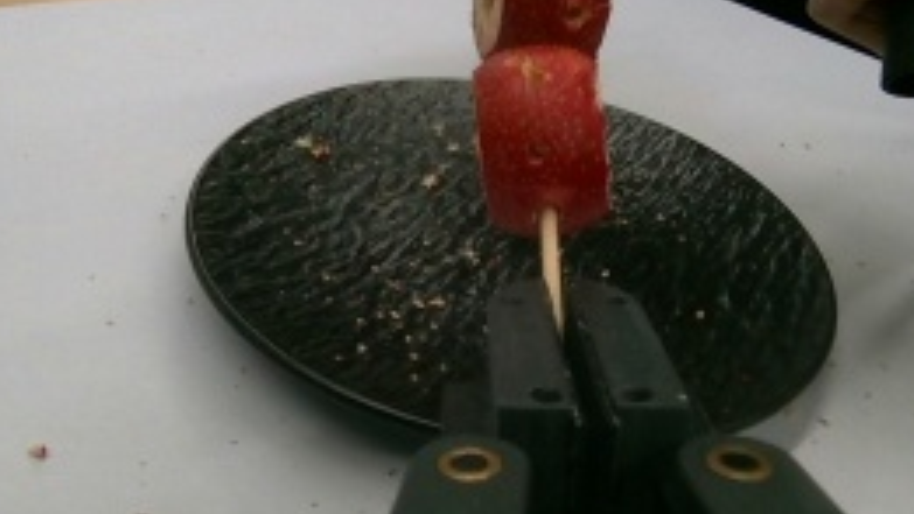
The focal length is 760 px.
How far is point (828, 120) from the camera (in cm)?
42.0
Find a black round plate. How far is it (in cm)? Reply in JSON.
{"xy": [355, 260], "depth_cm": 23.8}
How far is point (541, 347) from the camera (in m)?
0.09
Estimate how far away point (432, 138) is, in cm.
30.4
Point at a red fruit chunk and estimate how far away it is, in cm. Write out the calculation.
Location: (541, 117)
Opposite edges: (533, 46), (548, 207)
Size in the image = √((548 − 533)² + (207 − 46)²) = 162 px
Actual size ≈ 2.4 cm
Distance from the camera = focal length × actual size ÷ size in the image = 760 × 2.4 ÷ 162 = 11.3 cm
